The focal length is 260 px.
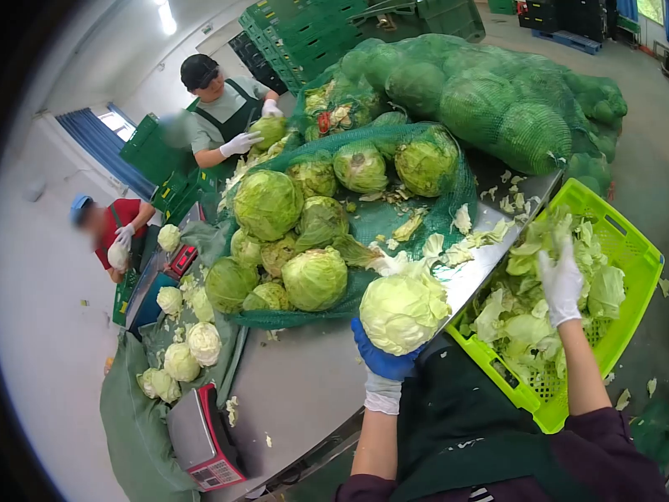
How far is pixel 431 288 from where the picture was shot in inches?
15.15

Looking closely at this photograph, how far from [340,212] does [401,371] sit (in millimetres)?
403

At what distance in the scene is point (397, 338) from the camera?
1.177 ft

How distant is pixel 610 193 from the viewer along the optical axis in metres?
0.710

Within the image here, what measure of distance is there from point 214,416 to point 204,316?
324mm

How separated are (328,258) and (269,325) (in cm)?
22.5

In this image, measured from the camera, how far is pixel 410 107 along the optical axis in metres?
0.617

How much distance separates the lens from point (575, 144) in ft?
1.384

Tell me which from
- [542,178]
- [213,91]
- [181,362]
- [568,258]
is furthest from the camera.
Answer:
[213,91]

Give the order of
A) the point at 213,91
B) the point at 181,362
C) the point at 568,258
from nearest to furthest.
the point at 568,258, the point at 181,362, the point at 213,91

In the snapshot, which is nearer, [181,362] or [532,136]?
[532,136]

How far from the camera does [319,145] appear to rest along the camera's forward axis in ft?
2.129

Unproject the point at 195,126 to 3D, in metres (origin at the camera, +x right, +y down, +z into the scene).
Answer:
(-0.773, -0.658, 1.109)

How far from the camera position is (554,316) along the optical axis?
0.923 ft

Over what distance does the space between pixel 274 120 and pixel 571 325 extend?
4.089ft

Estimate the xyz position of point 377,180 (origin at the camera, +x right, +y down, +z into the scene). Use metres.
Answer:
(0.108, -0.188, 0.656)

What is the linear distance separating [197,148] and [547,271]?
145.9 centimetres

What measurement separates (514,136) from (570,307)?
317 millimetres

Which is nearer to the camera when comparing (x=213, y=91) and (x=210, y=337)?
(x=210, y=337)

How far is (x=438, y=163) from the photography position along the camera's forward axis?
51.3 centimetres

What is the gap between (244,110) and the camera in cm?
110.9

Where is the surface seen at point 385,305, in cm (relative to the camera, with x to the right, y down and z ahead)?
(7.4, 7.9, 36.2)

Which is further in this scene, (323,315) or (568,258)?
(323,315)
